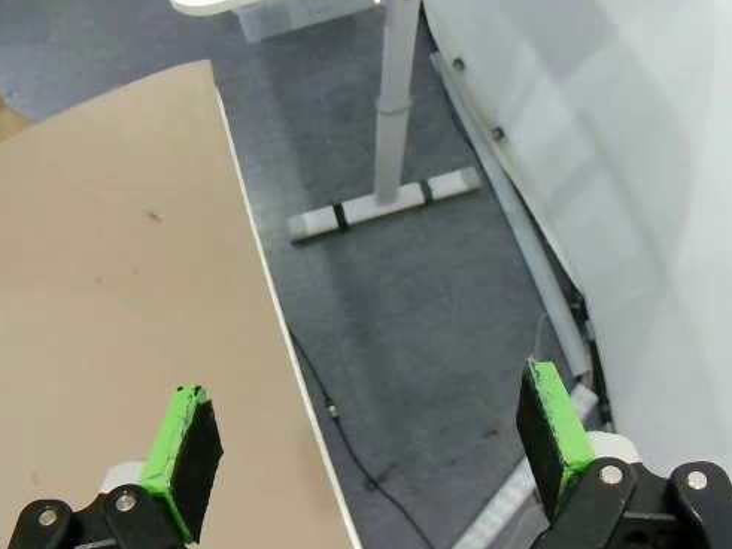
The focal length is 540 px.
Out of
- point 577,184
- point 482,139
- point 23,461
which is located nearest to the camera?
point 23,461

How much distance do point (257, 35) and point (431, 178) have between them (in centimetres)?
75.4

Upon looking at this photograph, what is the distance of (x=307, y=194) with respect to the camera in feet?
4.668

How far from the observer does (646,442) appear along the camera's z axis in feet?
3.602

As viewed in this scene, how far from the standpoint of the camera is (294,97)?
1.528 meters

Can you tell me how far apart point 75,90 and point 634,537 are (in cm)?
187.3

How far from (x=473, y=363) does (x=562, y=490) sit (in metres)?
1.228

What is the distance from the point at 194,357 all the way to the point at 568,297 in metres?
1.139

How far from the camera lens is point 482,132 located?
1.455 meters

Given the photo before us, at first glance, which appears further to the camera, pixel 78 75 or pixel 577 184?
pixel 78 75

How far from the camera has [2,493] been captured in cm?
33.0

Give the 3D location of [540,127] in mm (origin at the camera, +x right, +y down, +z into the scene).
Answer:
(414, -348, 1202)

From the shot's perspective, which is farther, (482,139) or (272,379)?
(482,139)

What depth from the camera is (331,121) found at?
1.505 meters

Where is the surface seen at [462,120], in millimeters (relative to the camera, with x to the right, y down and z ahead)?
(282, -450, 1511)

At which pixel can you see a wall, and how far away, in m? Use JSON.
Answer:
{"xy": [708, 117], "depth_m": 0.663}

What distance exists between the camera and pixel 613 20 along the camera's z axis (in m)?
0.802

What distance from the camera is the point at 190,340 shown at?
14.82 inches
